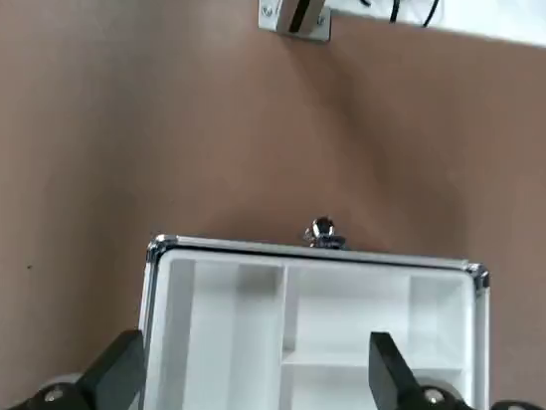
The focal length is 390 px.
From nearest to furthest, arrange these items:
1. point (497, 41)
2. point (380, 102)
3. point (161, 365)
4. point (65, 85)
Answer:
point (161, 365) → point (65, 85) → point (380, 102) → point (497, 41)

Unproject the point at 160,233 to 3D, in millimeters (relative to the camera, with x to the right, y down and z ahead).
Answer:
(-107, 27, 369)

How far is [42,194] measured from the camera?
35.8 cm

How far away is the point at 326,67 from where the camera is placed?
1.385 feet

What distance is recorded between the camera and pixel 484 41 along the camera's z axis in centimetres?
46.2

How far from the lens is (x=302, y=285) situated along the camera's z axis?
304mm

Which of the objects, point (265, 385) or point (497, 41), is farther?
point (497, 41)

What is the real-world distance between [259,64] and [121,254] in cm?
23.7

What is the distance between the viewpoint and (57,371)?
0.339 m

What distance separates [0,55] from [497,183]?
53.4 centimetres

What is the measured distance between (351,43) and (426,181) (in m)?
0.175

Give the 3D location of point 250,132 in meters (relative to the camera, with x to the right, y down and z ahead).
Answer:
(-0.023, -0.074, 0.398)

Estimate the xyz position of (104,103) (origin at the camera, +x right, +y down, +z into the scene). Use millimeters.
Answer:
(-164, -98, 379)

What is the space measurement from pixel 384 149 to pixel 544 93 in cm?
22.8

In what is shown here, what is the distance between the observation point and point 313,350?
0.299 m

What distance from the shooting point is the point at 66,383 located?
4.07 inches

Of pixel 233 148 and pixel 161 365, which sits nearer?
pixel 161 365

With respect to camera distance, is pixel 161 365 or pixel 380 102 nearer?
pixel 161 365

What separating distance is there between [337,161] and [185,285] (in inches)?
8.24

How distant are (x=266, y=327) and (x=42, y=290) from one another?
21.0cm

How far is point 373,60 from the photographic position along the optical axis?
0.433 m

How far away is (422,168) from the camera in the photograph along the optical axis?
0.423 meters

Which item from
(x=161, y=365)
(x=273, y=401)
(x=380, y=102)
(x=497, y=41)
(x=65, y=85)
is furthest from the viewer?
(x=497, y=41)
